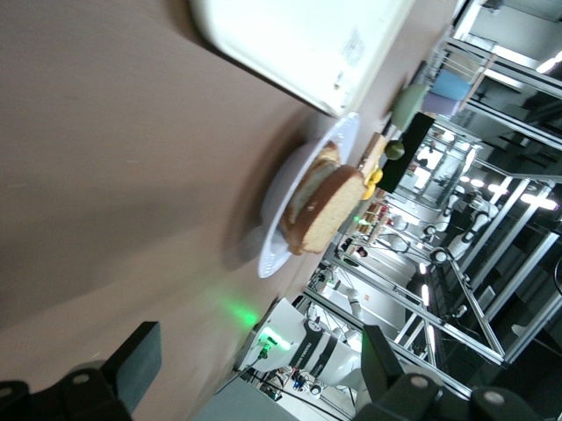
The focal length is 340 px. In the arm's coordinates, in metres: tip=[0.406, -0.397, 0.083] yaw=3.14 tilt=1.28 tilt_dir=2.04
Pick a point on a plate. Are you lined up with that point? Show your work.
Plate: pixel (282, 253)
Going straight down, the gripper lands at: (121, 246)
Gap right in the picture ≈ 0.119 m
Gap up in the picture ≈ -0.255 m
Picture right, in the arm's axes = (cos(yaw), sin(yaw)) = (cos(3.14), sin(3.14)) = (-1.000, 0.002)
Picture up, in the arm's axes = (-sin(yaw), cos(yaw)) = (-0.002, -1.000)
Move = gap right * picture right + gap up * picture up = 0.119 * (-1.000, 0.002) + (-0.255) * (-0.002, -1.000) = (-0.118, 0.255) m
Goal = tip + move = (0.406, -0.397) + (-0.118, 0.255) = (0.288, -0.142) m
Distance to move = sqrt((-0.118)^2 + 0.255^2) = 0.281 m
Lined up (within 0.02 m)? 0.281 >= 0.02, so no
